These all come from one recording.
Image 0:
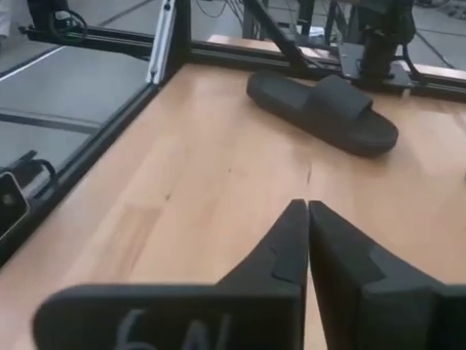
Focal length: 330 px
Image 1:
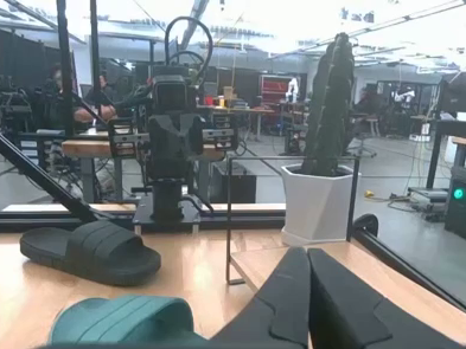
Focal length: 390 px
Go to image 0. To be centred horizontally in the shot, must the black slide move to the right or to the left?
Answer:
left
